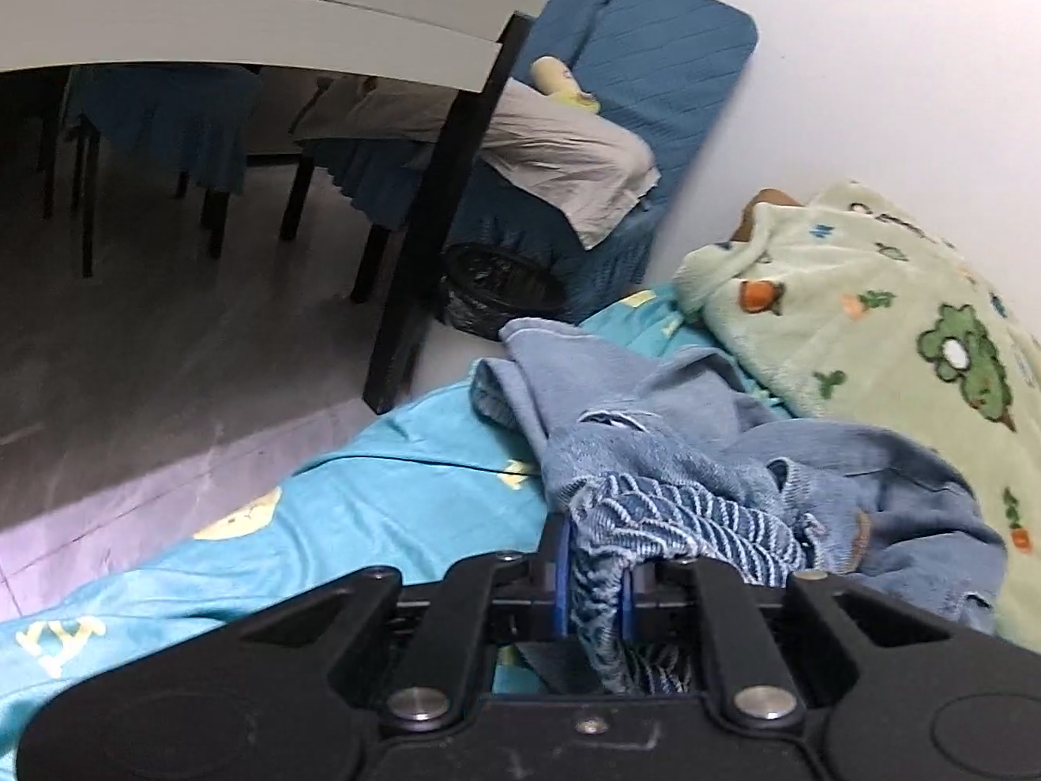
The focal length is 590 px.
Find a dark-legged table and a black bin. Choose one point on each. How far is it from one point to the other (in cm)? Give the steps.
Dark-legged table: pixel (437, 183), depth ≈ 74.3 cm
Black bin: pixel (501, 286), depth ≈ 93.6 cm
Difference in the image plane ≈ 12.6 cm
Depth difference = 93.6 − 74.3 = 19.3 cm
Distance = √(difference in the image plane² + depth difference²) = √(12.6² + 19.3²) = 23.0 cm
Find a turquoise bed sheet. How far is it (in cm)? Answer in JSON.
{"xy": [390, 483], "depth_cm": 35.5}
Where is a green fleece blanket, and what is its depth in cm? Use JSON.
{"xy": [935, 357], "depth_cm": 62.3}
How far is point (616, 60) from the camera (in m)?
1.110
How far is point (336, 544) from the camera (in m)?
0.288
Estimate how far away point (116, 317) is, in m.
0.838
